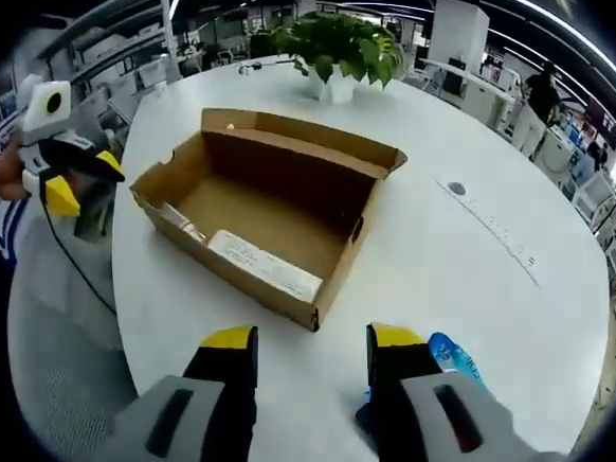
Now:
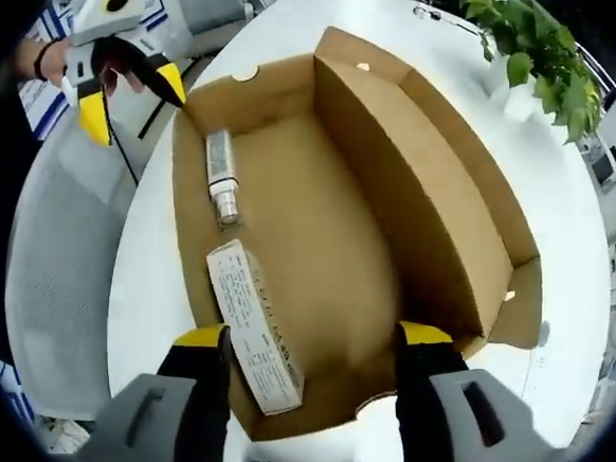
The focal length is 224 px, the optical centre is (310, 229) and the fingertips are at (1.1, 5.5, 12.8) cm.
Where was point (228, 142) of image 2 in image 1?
[173, 209]
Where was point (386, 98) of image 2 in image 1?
[253, 134]
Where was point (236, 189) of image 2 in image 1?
[197, 227]
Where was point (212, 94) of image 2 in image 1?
[150, 179]
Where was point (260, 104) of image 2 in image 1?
[183, 176]
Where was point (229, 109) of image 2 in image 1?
[165, 186]
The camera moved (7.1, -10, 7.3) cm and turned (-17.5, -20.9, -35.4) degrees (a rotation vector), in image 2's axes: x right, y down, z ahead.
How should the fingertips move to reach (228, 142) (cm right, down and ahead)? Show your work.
In image 1: (173, 209)
Lens distortion: too large to triangulate
Depth ≈ 21.5 cm
Right of the camera ≈ -8.9 cm
Down from the camera ≈ -9.3 cm
From the fingertips = (right, down, depth) - fingertips = (-8.9, -9.3, 21.5) - (1.1, 5.5, 12.8) = (-10.0, -14.8, 8.7) cm
Between the fingers? no
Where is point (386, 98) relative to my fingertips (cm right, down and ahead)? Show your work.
In image 1: (253, 134)
Lens distortion: too large to triangulate
Depth ≈ 18.8 cm
Right of the camera ≈ 7.7 cm
Down from the camera ≈ -13.3 cm
From the fingertips = (right, down, depth) - fingertips = (7.7, -13.3, 18.8) - (1.1, 5.5, 12.8) = (6.6, -18.8, 6.0) cm
Between the fingers? no
